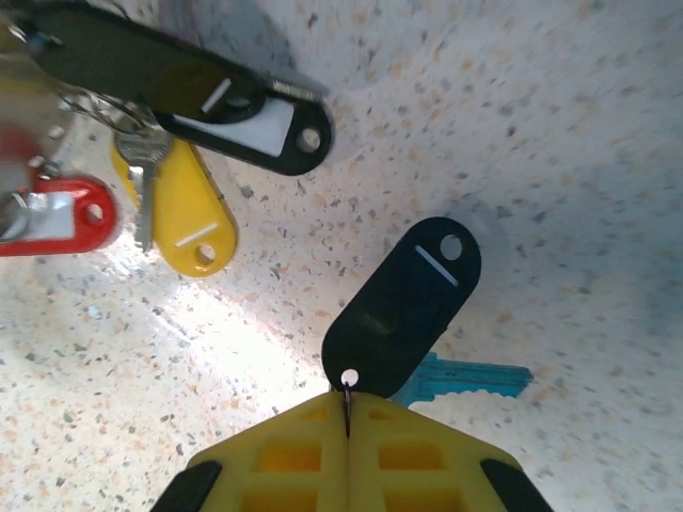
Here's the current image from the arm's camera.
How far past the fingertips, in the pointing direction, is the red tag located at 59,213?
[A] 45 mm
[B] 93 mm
A
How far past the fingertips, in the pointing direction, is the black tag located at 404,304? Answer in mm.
16 mm.
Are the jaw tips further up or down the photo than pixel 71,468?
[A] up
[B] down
A
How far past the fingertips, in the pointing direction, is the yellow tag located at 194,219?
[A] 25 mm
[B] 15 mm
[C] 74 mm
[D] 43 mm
D
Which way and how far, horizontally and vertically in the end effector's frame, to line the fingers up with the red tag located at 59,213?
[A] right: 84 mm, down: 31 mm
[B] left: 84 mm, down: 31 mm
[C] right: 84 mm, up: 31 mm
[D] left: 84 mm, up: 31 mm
D
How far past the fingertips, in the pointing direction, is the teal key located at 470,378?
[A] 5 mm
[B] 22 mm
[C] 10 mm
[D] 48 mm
B
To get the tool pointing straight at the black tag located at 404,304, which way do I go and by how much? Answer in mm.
Right: 13 mm, up: 19 mm.
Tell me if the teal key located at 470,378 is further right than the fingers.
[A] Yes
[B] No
A
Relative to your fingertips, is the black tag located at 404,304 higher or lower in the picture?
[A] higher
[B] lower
A
